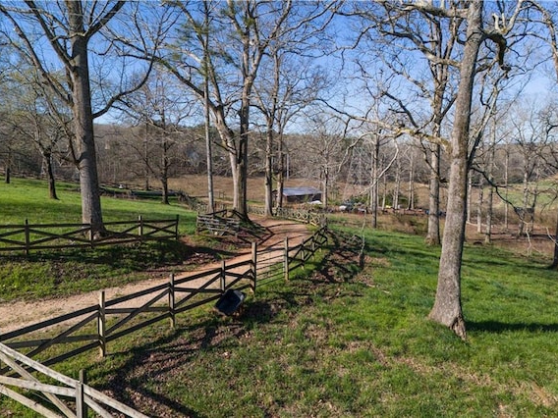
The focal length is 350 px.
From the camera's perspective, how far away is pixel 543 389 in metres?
6.99

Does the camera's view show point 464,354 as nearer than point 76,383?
No

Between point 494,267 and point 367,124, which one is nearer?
point 367,124

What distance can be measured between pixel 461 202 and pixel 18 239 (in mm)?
14862

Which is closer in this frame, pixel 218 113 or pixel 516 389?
pixel 516 389

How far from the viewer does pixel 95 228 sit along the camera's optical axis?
13.6 m

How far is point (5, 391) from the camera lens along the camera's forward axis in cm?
585

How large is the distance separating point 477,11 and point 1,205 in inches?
935

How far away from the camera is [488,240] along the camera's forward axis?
30.5 m

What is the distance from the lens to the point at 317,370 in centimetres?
724

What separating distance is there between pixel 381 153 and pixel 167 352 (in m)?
41.6

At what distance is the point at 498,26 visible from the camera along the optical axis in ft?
25.6

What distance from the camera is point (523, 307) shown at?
10971 millimetres

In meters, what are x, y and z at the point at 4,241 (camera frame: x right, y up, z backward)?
(-9.06, -1.09, -11.42)

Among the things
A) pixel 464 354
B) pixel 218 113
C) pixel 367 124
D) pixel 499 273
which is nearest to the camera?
pixel 464 354

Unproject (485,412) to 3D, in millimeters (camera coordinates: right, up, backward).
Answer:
(3648, -3600, -6280)

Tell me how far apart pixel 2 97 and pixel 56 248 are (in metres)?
22.4

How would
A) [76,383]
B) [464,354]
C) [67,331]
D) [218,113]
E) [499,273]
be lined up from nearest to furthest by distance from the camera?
[76,383] → [67,331] → [464,354] → [499,273] → [218,113]

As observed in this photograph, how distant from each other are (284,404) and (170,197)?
146 ft

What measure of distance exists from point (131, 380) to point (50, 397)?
1.57 meters

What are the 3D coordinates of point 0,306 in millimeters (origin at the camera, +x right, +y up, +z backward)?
(-7658, -2689, -9513)

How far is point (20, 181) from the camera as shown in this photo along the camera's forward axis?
144 ft

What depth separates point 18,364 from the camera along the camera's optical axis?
6.11 m
